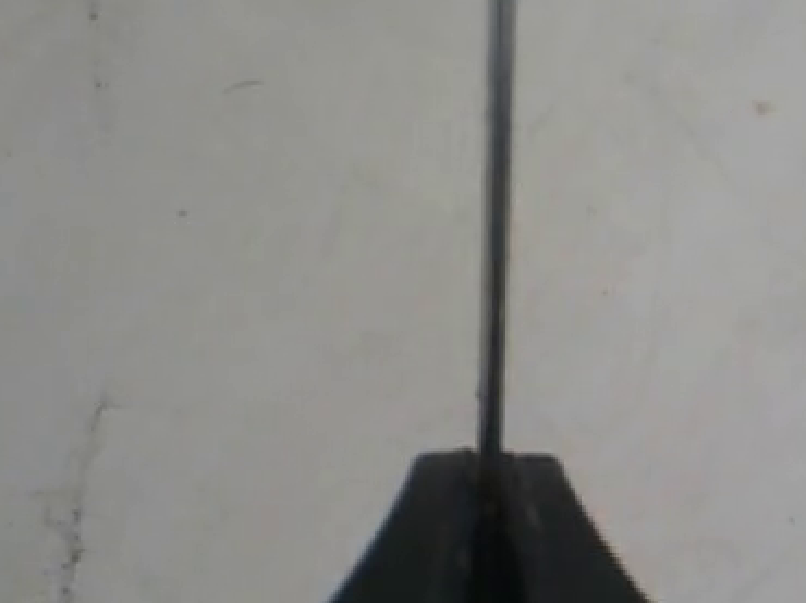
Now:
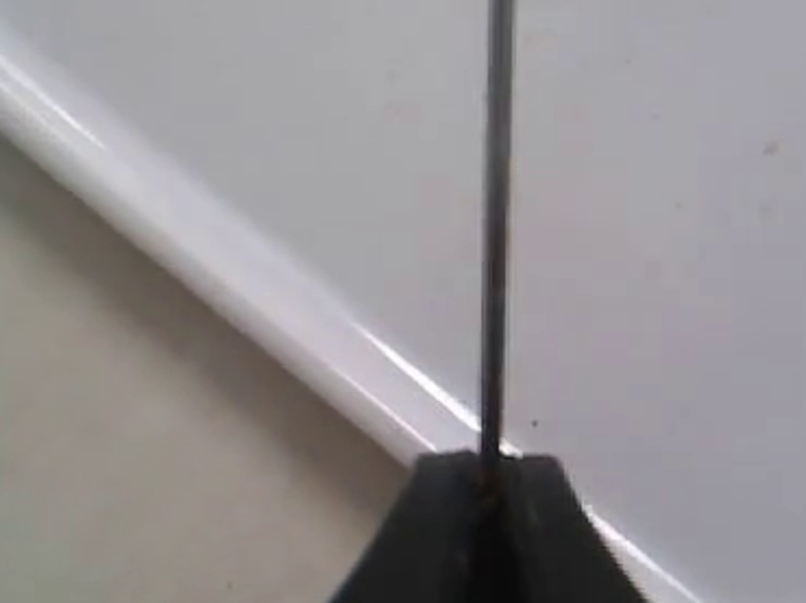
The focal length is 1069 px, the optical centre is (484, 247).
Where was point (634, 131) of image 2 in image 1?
out of view
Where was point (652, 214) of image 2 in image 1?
out of view
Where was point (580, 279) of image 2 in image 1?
out of view
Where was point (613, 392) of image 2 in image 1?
out of view
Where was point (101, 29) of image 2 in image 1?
out of view
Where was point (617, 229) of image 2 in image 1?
out of view
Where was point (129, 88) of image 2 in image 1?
out of view
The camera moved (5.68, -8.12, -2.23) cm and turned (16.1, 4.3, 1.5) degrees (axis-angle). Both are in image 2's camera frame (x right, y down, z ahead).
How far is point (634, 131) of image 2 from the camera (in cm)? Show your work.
Match in image 1: out of view, so can't triangulate
Depth ≈ 24.1 cm
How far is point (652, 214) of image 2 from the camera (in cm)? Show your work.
Match in image 1: out of view, so can't triangulate
Depth ≈ 23.7 cm
